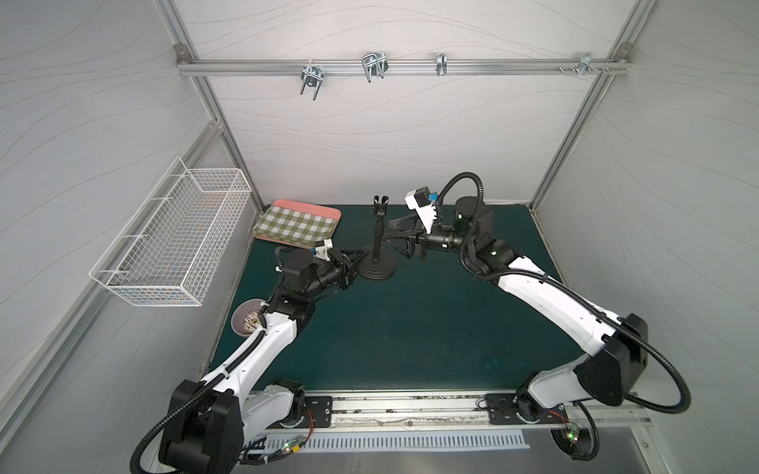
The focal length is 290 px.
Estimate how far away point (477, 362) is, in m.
0.84
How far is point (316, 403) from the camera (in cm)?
77.2
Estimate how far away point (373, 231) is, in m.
0.67
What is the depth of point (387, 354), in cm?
85.8
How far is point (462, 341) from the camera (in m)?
0.88
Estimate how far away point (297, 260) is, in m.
0.61
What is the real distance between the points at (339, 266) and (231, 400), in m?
0.34
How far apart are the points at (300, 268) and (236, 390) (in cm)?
23.3
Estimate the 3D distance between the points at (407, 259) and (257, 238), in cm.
74.2
